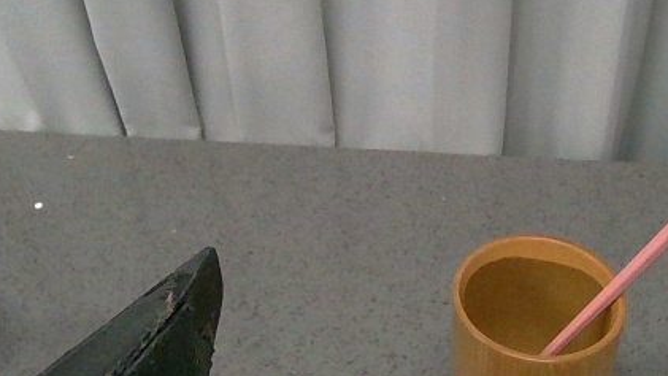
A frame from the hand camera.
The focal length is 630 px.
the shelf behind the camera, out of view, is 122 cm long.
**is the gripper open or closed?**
can't tell from this view

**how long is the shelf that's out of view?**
the shelf is 122 cm long.

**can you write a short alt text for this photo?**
a round container with a thin stick leaning in it sits on a speckled grey surface in front of a pale curtain.

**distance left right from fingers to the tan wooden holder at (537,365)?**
right by 0.044 m

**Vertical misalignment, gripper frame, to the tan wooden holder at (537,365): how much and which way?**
down by 0.163 m

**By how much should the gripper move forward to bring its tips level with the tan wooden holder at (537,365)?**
0.112 m

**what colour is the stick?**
the stick is pink.

